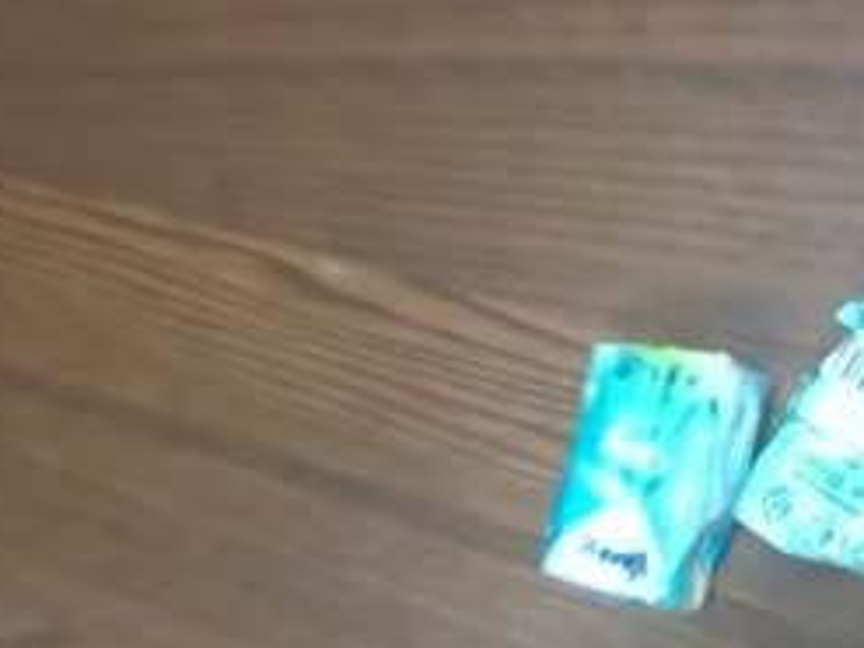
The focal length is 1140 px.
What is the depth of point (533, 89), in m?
0.388
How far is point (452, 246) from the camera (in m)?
0.395
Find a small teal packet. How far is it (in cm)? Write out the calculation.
Pixel: (673, 401)
Opposite edges: (625, 596), (686, 351)
Size in the image = √((686 - 625)² + (596 - 351)²) = 252 px
Physical size ≈ 7.4 cm
Depth = focal length · physical size / size in the image = 1140 · 7.4 / 252 = 33.5 cm
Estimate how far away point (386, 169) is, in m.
0.404
